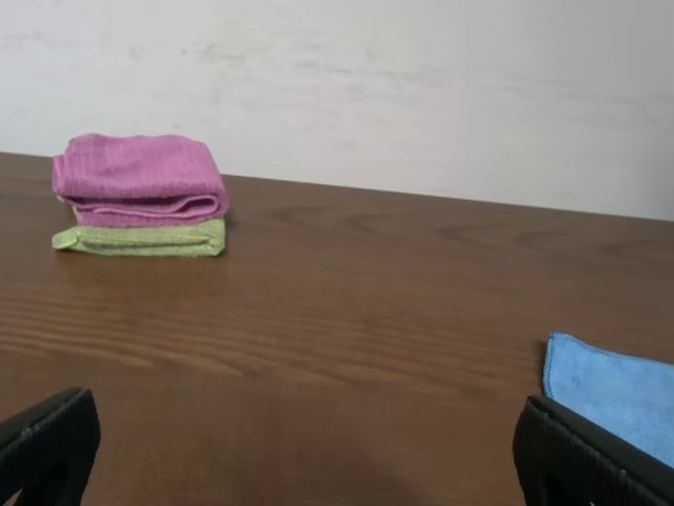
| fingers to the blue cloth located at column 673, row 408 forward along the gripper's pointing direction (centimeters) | 18 |
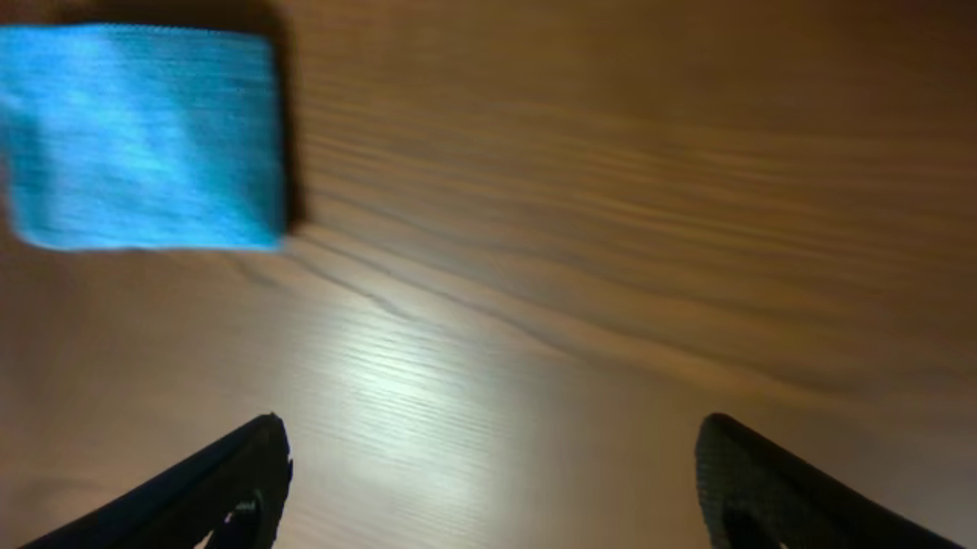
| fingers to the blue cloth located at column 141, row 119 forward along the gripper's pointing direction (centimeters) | 18 |
